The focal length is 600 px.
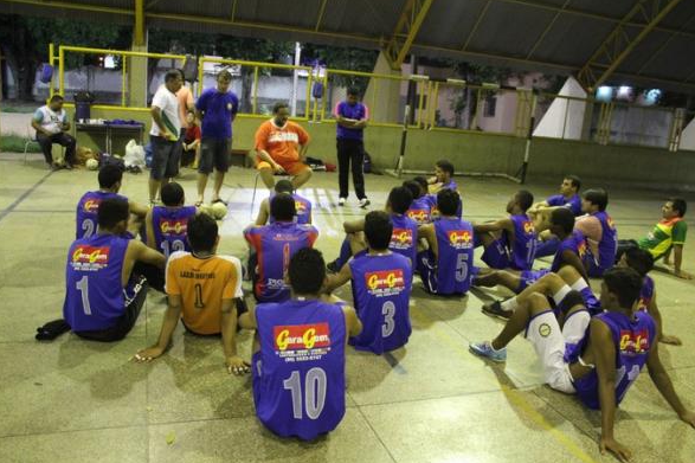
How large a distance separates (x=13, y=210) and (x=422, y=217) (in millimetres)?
5436

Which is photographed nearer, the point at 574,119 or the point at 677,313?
the point at 677,313

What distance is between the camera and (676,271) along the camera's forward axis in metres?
7.29

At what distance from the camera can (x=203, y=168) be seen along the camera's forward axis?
8.46 metres

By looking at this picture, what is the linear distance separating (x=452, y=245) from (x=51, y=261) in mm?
3875

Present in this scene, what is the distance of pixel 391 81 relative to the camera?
17.1 metres

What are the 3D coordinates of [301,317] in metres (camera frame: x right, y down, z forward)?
(-0.23, 0.43, 2.98)

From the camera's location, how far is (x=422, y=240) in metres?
5.78

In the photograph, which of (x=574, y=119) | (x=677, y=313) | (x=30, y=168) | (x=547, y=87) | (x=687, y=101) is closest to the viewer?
(x=677, y=313)

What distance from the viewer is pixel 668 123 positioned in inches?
745

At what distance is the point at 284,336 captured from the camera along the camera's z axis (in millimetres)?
2953

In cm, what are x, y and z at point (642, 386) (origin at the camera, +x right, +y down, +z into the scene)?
(206, 108, 416)

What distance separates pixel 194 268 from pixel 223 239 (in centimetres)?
331

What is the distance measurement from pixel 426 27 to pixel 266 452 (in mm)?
15148

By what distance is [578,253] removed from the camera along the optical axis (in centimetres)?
521

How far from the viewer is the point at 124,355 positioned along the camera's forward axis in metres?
3.95

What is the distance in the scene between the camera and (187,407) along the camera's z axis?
11.0ft

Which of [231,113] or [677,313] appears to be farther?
[231,113]

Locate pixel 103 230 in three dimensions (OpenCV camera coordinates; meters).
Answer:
(-1.63, -0.01, 4.02)

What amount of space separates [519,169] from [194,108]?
1090cm

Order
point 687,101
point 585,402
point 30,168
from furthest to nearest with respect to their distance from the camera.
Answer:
point 687,101 → point 30,168 → point 585,402

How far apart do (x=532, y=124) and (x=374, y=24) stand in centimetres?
502
